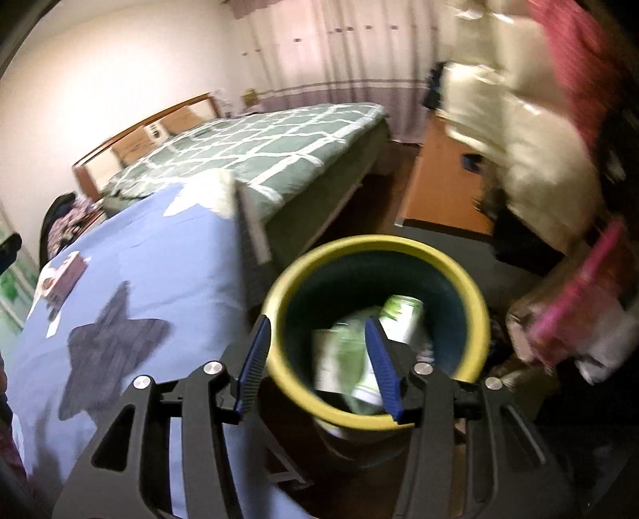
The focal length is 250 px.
Identify the one closer to the camera: pixel x=412, y=369 or pixel x=254, y=54. Answer: pixel x=412, y=369
Camera distance of pixel x=140, y=175? [metres] Roughly is fine. Answer: around 1.5 meters
How much distance separates the camera from pixel x=370, y=119? [metres] Roughly is fine. Answer: around 1.4 meters
Estimate the camera's range to pixel x=268, y=58. [metres] Roughly is fine. Answer: around 2.4 meters
What is the true 3D distance from pixel x=370, y=119 to pixel x=419, y=401? [metres] Roughly is fine. Answer: around 1.7 meters
